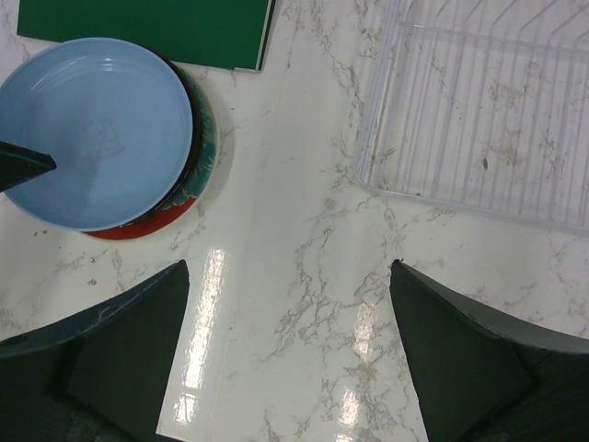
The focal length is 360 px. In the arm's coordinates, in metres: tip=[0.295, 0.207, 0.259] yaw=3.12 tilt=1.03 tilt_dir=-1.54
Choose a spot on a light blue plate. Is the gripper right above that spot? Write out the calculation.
Light blue plate: pixel (97, 103)
Going straight down, the gripper lands at: (312, 277)
Error right in the image ~ -0.222 m
Error up in the image ~ 0.183 m
Image right, in the arm's axes = (cos(yaw), sin(yaw)) = (cos(3.12), sin(3.12)) = (-1.000, 0.022)
Image up, in the arm's axes = (-sin(yaw), cos(yaw)) = (-0.022, -1.000)
Move = error right * image right + error up * image up = -0.222 * (-1.000, 0.022) + 0.183 * (-0.022, -1.000) = (0.218, -0.188) m
Target = tip + move = (0.295, 0.207) + (0.218, -0.188) = (0.513, 0.019) m
Length of the move = sqrt(0.218**2 + (-0.188)**2) = 0.288 m
Lined up (within 0.02 m)? 0.288 >= 0.02, so no
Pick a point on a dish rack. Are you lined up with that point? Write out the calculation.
Dish rack: pixel (475, 124)
Going straight down, the gripper lands at: (312, 277)
Error right in the image ~ 0.184 m
Error up in the image ~ 0.166 m
Image right, in the arm's axes = (cos(yaw), sin(yaw)) = (cos(3.12), sin(3.12)) = (-1.000, 0.022)
Image up, in the arm's axes = (-sin(yaw), cos(yaw)) = (-0.022, -1.000)
Move = error right * image right + error up * image up = 0.184 * (-1.000, 0.022) + 0.166 * (-0.022, -1.000) = (-0.188, -0.162) m
Target = tip + move = (0.295, 0.207) + (-0.188, -0.162) = (0.107, 0.045) m
Length of the move = sqrt((-0.188)**2 + (-0.162)**2) = 0.248 m
Lined up (within 0.02 m)? 0.248 >= 0.02, so no
